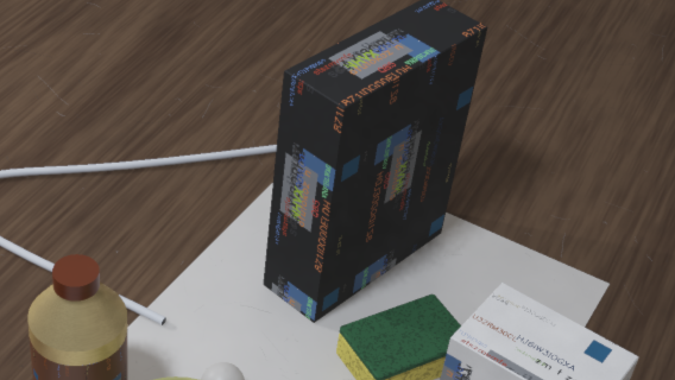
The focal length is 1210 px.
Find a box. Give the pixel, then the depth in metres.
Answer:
[368, 152], 0.872 metres

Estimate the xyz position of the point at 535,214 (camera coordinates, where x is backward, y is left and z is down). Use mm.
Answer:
(-1081, -175, 22)

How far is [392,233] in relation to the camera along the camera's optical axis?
3.188 ft

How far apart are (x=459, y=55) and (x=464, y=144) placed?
256 mm

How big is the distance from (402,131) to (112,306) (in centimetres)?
25.1

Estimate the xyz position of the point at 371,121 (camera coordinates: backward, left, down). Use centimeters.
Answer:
(-85.1, -2.4, -4.8)

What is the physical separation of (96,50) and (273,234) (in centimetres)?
37.1

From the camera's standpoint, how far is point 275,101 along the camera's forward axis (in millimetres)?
1167

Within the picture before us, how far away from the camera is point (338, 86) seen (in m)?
0.832

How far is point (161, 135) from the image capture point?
1107 mm

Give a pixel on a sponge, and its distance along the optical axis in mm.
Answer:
(397, 347), 898 mm

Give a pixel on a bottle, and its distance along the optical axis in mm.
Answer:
(77, 350), 775 mm

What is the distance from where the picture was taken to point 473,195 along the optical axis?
1091 millimetres

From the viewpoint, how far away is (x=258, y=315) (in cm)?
94.8

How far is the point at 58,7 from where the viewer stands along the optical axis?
4.105ft

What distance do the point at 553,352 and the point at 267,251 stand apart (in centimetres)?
28.6

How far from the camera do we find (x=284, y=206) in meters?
0.907
